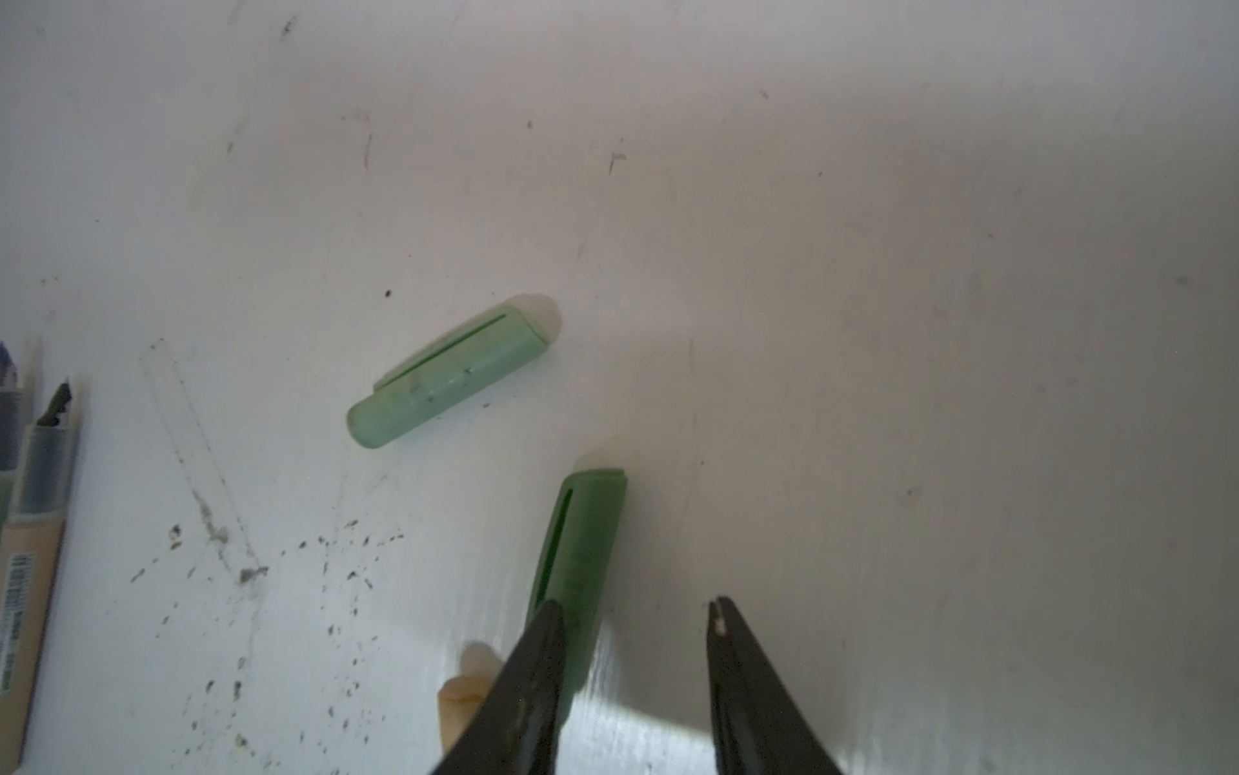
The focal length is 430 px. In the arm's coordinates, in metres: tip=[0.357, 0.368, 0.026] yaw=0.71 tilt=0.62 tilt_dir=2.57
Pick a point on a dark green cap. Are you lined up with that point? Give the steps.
Dark green cap: pixel (583, 536)
Spot straight below the gripper: (644, 600)
Offset right in the image: about -0.011 m
Offset up in the image: about 0.018 m
Image right, in the arm's axes = (cos(yaw), sin(yaw)) = (cos(0.71), sin(0.71)) = (0.758, 0.652)
Image up, in the arm's axes = (-sin(yaw), cos(yaw)) = (-0.652, 0.758)
Move = offset right * image right + offset up * image up = -0.011 * (0.758, 0.652) + 0.018 * (-0.652, 0.758) = (-0.020, 0.006) m
Goal = tip + move = (0.357, 0.368) + (-0.020, 0.006) = (0.337, 0.374) m
Length of the move = sqrt((-0.020)^2 + 0.006^2) = 0.021 m
Lined up (within 0.02 m)? 0.021 >= 0.02, so no
